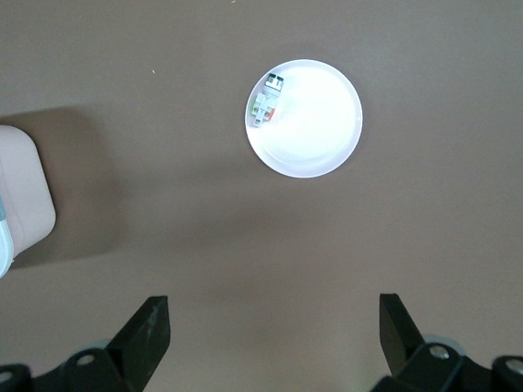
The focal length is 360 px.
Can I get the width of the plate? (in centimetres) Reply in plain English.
Roughly 18.3 centimetres.
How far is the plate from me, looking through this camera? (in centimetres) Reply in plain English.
The plate sits about 58.0 centimetres away.
